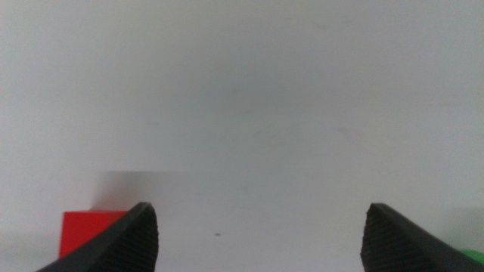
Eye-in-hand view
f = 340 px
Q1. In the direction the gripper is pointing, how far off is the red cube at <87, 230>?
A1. 7.5 in

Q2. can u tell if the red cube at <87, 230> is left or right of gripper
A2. left

